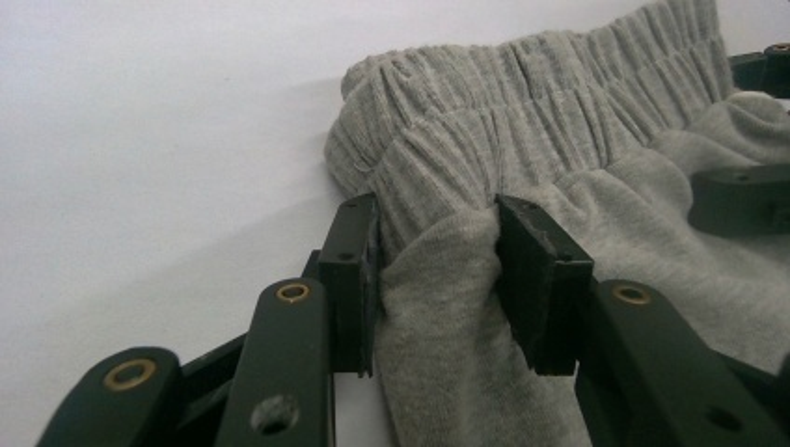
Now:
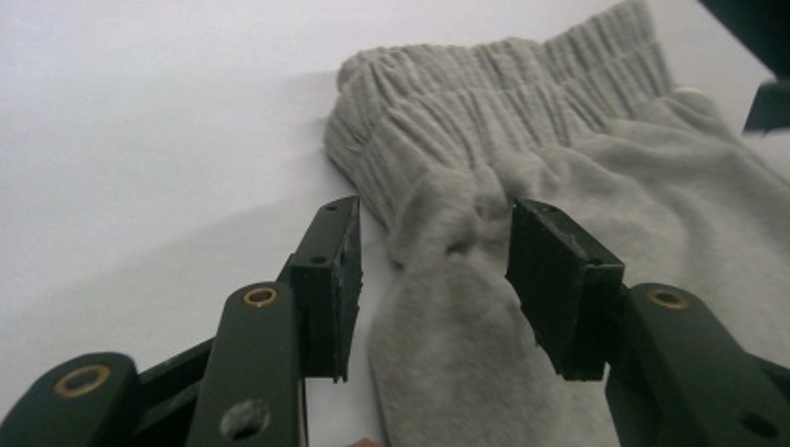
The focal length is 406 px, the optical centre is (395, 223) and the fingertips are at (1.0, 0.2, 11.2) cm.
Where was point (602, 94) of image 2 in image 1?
[653, 97]
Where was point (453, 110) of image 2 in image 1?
[475, 135]
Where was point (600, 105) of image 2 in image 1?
[650, 110]
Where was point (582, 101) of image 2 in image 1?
[628, 107]
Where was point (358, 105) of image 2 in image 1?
[366, 120]
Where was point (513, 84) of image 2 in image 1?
[545, 91]
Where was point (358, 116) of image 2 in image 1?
[366, 133]
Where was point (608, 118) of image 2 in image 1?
[657, 127]
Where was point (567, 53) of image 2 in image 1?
[612, 48]
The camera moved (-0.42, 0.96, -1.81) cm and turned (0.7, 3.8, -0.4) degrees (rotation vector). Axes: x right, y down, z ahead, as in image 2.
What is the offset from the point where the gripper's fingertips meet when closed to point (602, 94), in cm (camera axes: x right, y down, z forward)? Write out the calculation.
Same point in image 1: (653, 97)
Lens distortion: small
Corrected for the turn = (653, 97) rotated by (-0.7, -3.8, 0.4) degrees = (617, 109)
Parallax in x = 617 − 602 = 15 px
Pixels from centre = 617 − 395 = 222 px
Depth = (focal length × move right − pixels from centre × move ahead) / parallax = (406 × (-0.42) − 222 × (-1.81)) / 15 = (-170.52 − (-401.82)) / 15 = 231.3 / 15 = 15.4 cm
Right of the camera = (x − centre x) × depth / focal length = (602 − 395) × 15.4 / 406 = 7.9 cm
Down from the camera = (y − centre y) × depth / focal length = (94 − 223) × 15.4 / 406 = -4.9 cm
From the fingertips = (right, down, depth) − fingertips = (7.9, -4.9, 15.4) − (1.0, 0.2, 11.2) = (6.9, -5.1, 4.2) cm
Between the fingers? no
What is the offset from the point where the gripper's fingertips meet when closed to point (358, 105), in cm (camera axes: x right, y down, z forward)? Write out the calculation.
Same point in image 1: (366, 120)
Lens distortion: small
Corrected for the turn = (366, 120) rotated by (-0.7, -3.8, 0.4) degrees = (340, 124)
Parallax in y = 124 − 105 = 19 px
Pixels from centre = 124 − 223 = -99 px
Depth = (focal length × move down − pixels from centre × move ahead) / parallax = (406 × 0.96 − (-99) × (-1.81)) / 19 = (389.76 − 179.19) / 19 = 210.57 / 19 = 11.1 cm
Right of the camera = (x − centre x) × depth / focal length = (358 − 395) × 11.1 / 406 = -1.0 cm
Down from the camera = (y − centre y) × depth / focal length = (105 − 223) × 11.1 / 406 = -3.2 cm
From the fingertips = (right, down, depth) − fingertips = (-1.0, -3.2, 11.1) − (1.0, 0.2, 11.2) = (-2.0, -3.4, -0.1) cm
Between the fingers? no
